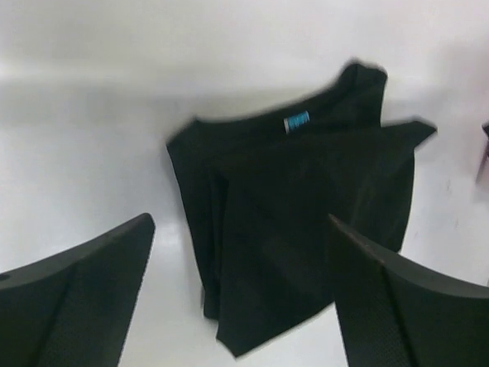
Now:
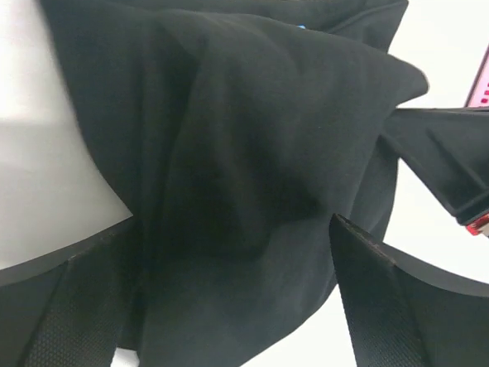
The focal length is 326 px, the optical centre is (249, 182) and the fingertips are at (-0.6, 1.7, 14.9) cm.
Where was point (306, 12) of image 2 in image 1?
[309, 105]
